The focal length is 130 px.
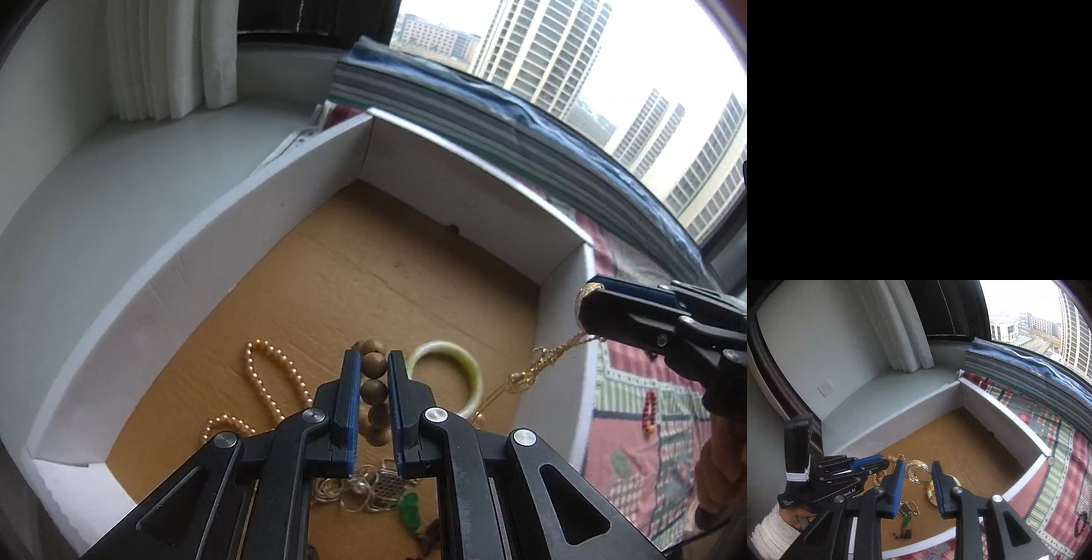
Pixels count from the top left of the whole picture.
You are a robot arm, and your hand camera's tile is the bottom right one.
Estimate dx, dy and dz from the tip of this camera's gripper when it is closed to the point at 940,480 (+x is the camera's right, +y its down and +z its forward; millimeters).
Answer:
(15, 0, -41)

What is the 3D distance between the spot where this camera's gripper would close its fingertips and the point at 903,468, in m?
0.029

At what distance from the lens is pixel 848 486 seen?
0.448ft

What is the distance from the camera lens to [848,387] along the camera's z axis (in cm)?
80.9

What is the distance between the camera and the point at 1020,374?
1.109 ft

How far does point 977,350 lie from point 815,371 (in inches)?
36.18

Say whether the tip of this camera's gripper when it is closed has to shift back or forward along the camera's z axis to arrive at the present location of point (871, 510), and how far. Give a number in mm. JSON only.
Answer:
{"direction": "back", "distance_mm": 74}

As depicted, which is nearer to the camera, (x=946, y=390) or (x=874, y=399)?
(x=946, y=390)

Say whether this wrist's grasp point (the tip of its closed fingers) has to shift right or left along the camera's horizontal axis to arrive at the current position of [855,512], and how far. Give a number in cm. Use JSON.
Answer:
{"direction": "left", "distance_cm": 3.7}

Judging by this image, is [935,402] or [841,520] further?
[935,402]

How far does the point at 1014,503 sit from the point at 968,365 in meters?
0.544

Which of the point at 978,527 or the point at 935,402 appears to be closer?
the point at 978,527

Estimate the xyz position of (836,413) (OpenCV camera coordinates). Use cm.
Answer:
(-52.7, -10.4, 74.8)

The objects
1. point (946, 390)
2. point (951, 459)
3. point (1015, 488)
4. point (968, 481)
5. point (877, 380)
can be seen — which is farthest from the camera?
point (877, 380)

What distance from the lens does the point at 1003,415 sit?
25.3 centimetres

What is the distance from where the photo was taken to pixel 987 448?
312 millimetres

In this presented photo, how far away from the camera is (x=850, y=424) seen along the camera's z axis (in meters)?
0.600

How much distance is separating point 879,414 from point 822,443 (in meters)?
0.385

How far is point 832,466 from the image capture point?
0.169 metres

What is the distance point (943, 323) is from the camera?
577 mm

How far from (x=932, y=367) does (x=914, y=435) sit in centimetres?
46.0

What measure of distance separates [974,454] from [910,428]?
202 millimetres

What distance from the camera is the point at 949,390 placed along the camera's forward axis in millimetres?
363

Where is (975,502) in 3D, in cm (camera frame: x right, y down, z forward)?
(3.3, 4.1, 6.2)

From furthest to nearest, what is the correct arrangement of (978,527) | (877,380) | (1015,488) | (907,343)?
(877,380)
(907,343)
(1015,488)
(978,527)

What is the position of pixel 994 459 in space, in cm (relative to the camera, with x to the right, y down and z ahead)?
(19.5, 7.7, 28.8)

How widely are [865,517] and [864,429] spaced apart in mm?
530
